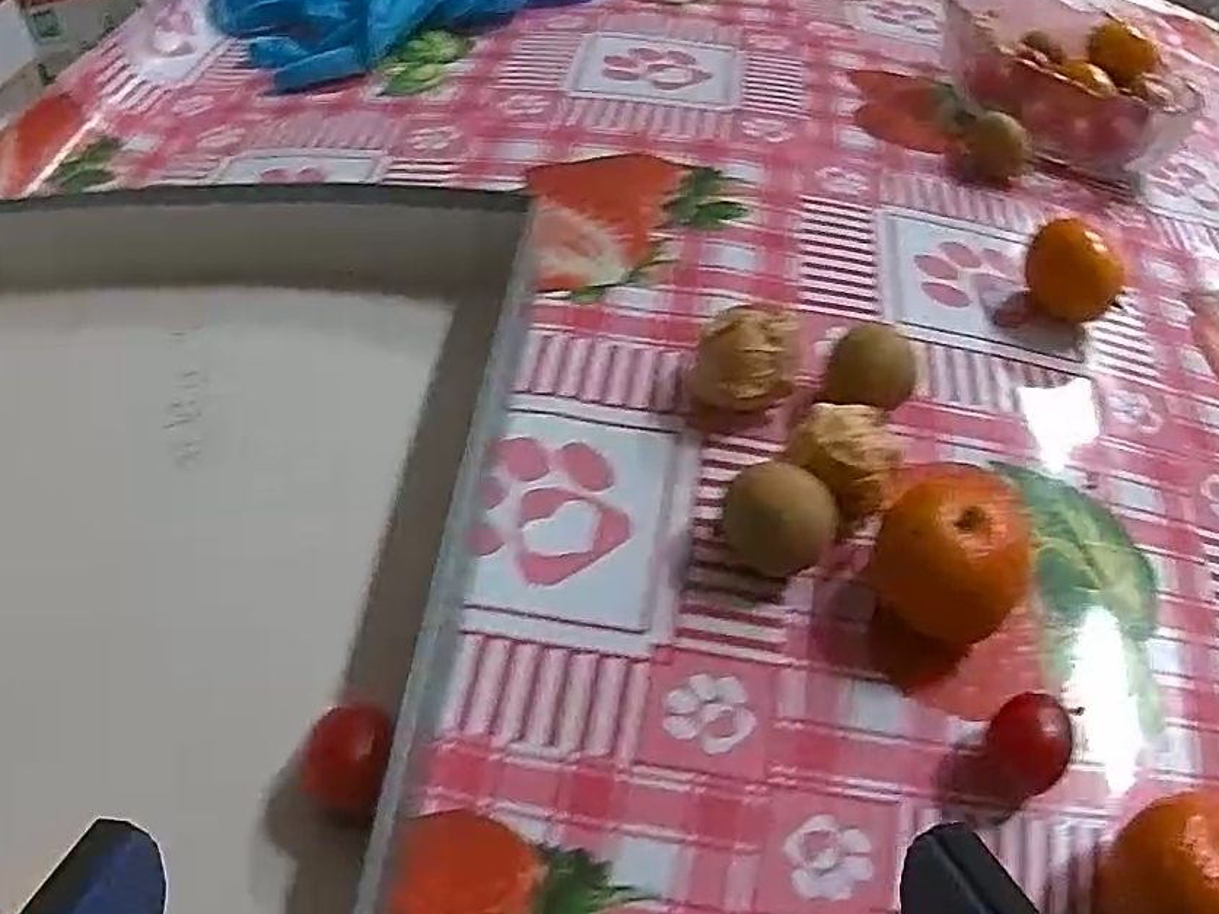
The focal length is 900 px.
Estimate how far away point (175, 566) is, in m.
0.212
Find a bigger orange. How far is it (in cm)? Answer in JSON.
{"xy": [955, 543], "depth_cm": 17.6}
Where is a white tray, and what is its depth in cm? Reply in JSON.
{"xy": [129, 497], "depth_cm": 22.4}
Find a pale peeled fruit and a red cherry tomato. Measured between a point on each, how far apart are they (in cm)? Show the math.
Pale peeled fruit: pixel (777, 510), depth ≈ 19.2 cm
Red cherry tomato: pixel (347, 754), depth ≈ 16.5 cm
Offset across the image ≈ 10.1 cm
Depth offset = 19.2 − 16.5 = 2.7 cm
Total distance = √(offset across the image² + depth offset²) = √(10.1² + 2.7²) = 10.5 cm
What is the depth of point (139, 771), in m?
0.183
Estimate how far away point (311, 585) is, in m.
0.208
